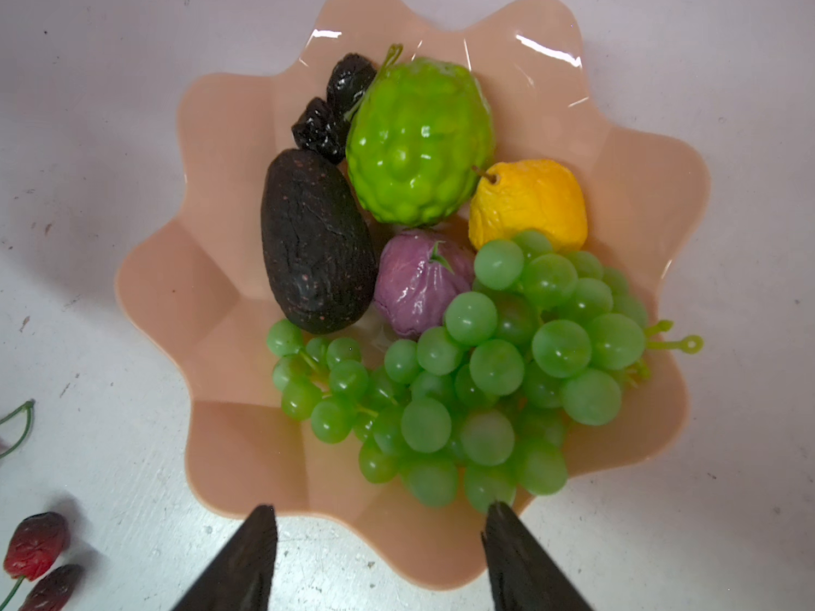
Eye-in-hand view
In a photo editor, should I drag the yellow lemon-like fruit at <527, 196> right or left to bring it horizontally closer to the avocado at <319, 255>? Return JSON. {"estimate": "left"}
Suppose the avocado at <319, 255> gets packed so it sits right over the yellow lemon-like fruit at <527, 196>. In the photo, does the avocado at <319, 255> move right or left? Return JSON. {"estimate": "right"}
Which half, top or bottom, does the bowl at <195, 296> occupy after the frame is given a three-quarter turn anticlockwise? Return JSON. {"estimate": "top"}
